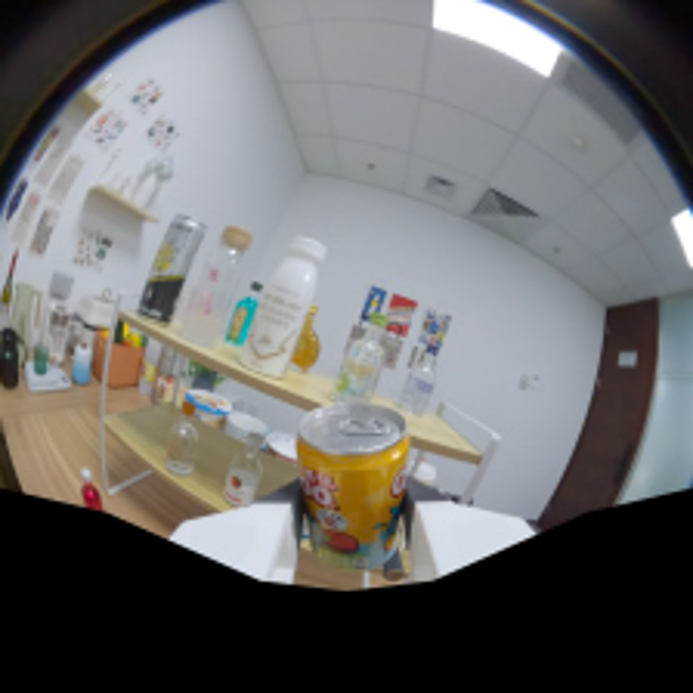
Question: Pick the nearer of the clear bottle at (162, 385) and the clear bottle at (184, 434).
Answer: The clear bottle at (184, 434).

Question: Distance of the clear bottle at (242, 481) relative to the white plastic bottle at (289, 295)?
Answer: roughly 209 mm

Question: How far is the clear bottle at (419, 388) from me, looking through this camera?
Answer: That's 350 mm.

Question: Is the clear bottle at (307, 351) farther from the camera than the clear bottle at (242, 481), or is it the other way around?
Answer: I think the clear bottle at (307, 351).

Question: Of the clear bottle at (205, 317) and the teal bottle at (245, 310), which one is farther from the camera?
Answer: The teal bottle is the more distant one.

